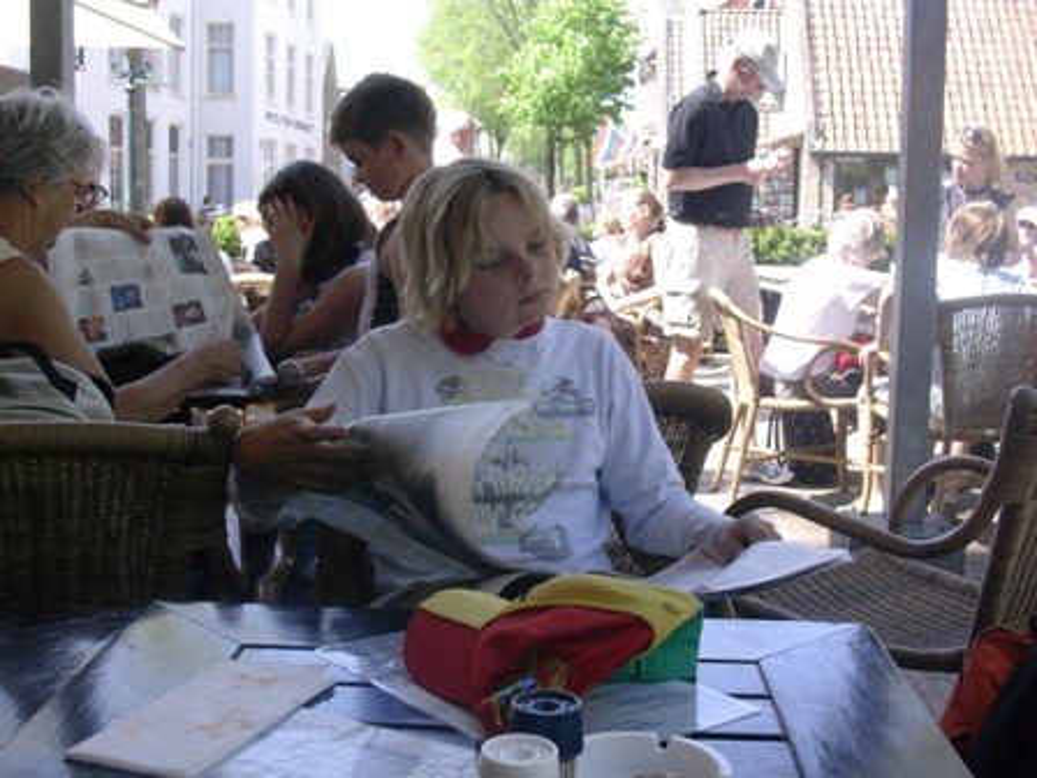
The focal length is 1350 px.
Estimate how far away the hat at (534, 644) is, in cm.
110.0
